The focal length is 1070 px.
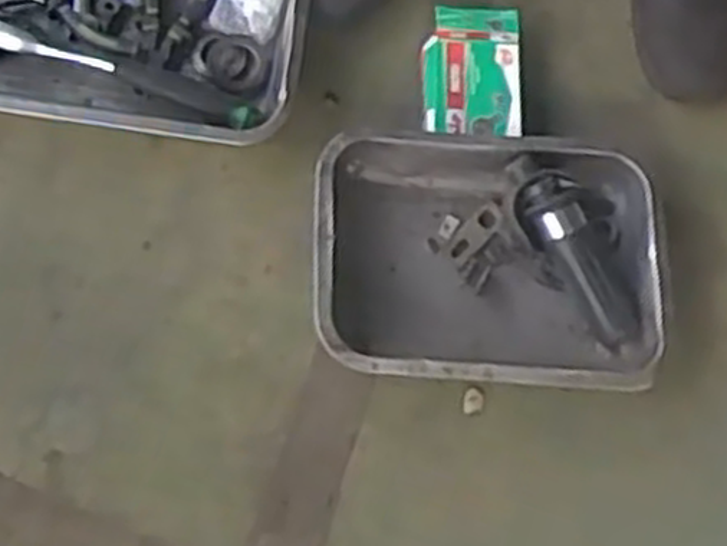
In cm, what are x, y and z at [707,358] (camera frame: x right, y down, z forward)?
(25.4, 6.1, 85.7)

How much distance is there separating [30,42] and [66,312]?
22.0 centimetres

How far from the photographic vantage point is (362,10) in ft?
2.83

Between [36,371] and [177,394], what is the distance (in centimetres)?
10.7

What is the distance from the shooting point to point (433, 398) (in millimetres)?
821

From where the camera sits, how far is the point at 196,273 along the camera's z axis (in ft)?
2.70

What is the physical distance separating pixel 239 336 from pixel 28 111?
241 mm

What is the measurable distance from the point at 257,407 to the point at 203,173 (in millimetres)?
192

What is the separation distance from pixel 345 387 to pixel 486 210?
0.585 feet

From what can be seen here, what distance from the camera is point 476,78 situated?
86.1 centimetres

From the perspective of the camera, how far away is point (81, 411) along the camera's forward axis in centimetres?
78.0

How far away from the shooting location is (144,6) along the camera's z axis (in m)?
0.85

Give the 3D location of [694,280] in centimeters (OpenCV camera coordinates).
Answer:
(25.4, 0.3, 87.9)

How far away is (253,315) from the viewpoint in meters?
0.81

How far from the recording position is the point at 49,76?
0.82 m

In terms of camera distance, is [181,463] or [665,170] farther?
[665,170]

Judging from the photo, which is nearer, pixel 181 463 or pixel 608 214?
pixel 181 463

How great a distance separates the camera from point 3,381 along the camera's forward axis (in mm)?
781

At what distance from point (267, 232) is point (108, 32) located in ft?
0.70

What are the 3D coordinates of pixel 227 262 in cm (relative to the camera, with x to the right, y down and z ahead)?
(-10.6, -0.9, 82.6)
